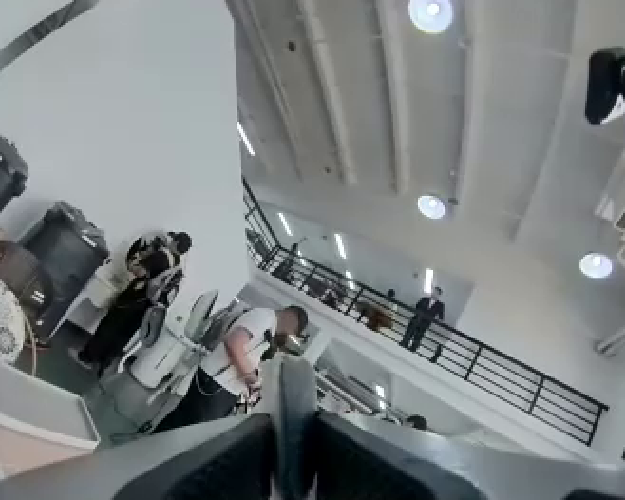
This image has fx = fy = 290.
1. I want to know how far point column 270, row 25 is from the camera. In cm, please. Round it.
Estimated at 493 cm.
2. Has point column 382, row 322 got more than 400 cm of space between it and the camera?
yep
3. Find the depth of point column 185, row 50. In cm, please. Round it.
Roughly 250 cm.
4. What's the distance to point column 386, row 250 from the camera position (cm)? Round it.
658 cm or so.
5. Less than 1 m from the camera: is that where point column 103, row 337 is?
nope
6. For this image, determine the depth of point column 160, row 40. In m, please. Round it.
It's 2.27 m away.
